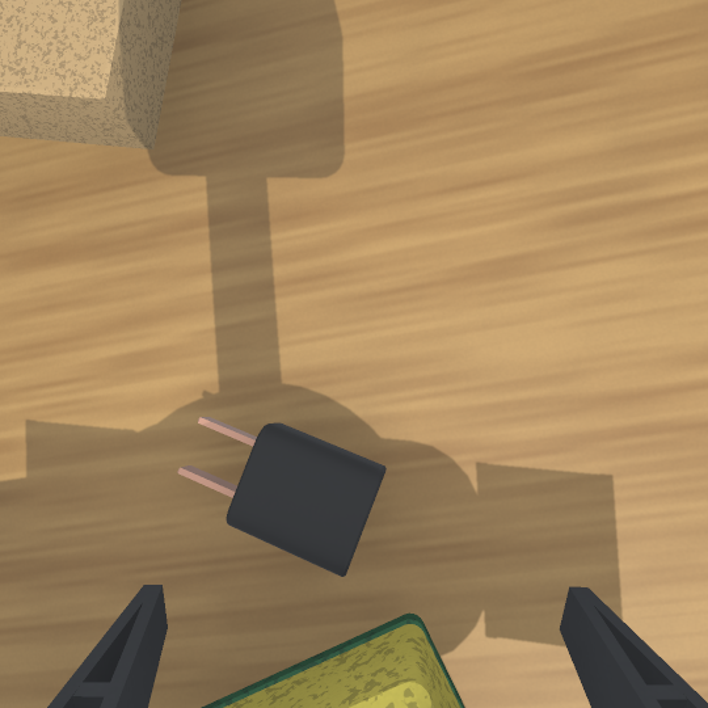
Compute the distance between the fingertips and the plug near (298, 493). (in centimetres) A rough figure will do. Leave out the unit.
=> 3
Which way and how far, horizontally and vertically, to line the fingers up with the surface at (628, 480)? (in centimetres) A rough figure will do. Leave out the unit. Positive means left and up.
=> [-6, 1]
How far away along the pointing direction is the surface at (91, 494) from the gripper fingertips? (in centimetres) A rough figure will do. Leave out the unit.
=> 4
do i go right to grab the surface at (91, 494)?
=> No
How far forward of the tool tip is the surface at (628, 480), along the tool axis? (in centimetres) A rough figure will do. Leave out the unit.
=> 3
